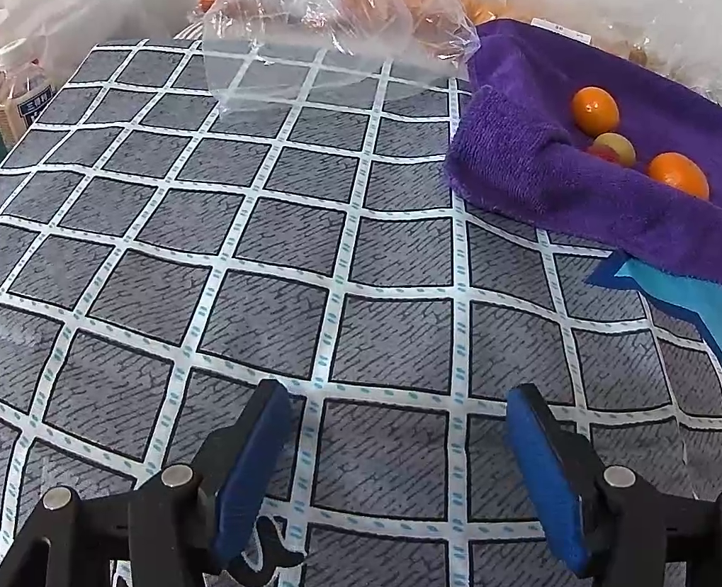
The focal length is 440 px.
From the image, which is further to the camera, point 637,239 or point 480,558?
point 637,239

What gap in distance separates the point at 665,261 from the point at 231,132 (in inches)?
8.75

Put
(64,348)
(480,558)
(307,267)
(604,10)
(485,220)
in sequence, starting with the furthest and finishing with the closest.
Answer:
(604,10), (485,220), (307,267), (64,348), (480,558)

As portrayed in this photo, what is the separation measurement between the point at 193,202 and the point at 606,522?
17.6 centimetres

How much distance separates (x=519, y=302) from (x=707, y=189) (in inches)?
5.90

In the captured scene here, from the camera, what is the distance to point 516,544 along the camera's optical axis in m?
0.099

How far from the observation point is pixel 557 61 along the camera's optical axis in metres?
0.274

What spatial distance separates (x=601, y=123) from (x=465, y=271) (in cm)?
16.0

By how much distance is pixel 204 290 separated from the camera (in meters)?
0.143

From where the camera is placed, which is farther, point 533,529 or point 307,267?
point 307,267

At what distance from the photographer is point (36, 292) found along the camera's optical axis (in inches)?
5.06

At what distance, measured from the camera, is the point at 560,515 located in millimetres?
69

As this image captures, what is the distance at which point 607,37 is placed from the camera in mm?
320

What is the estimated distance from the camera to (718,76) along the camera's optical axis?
0.292 metres

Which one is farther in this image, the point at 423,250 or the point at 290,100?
the point at 290,100

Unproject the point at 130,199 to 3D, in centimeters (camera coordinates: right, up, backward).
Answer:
(-10.1, 4.0, -16.8)

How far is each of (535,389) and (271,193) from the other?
12.8cm

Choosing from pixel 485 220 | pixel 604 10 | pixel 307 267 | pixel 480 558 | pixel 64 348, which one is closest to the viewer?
pixel 480 558

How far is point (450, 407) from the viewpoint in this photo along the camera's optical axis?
0.124 meters

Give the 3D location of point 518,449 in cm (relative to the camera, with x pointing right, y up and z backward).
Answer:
(3.9, -4.0, -10.0)

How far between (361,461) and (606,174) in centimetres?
14.4

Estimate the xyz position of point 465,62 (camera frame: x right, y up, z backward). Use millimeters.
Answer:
(60, 137, -227)

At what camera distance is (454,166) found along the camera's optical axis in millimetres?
175
